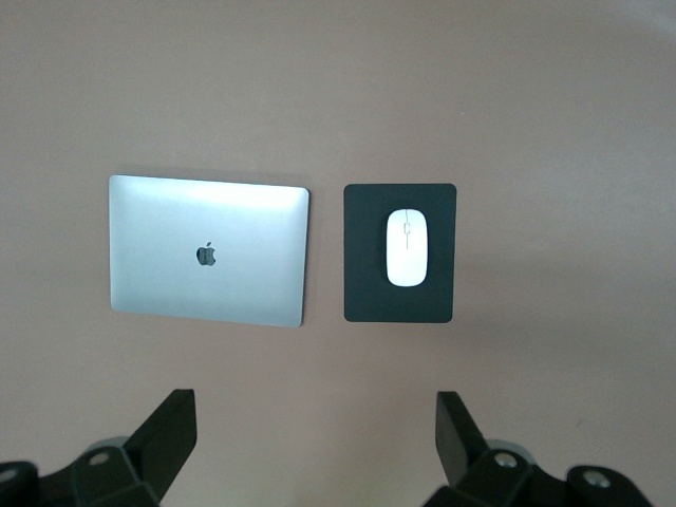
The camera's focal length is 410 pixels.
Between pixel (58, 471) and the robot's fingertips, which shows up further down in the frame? In the frame, pixel (58, 471) appears further down.
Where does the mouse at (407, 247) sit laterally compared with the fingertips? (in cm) Roughly 10 cm to the right for the mouse at (407, 247).
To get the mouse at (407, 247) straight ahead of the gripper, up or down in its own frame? To aim directly at the mouse at (407, 247), the end effector must shift, in its own frame, up.
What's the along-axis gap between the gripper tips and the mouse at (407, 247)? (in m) 0.42 m or so.
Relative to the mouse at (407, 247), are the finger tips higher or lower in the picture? In the picture, the finger tips appear lower than the mouse at (407, 247).
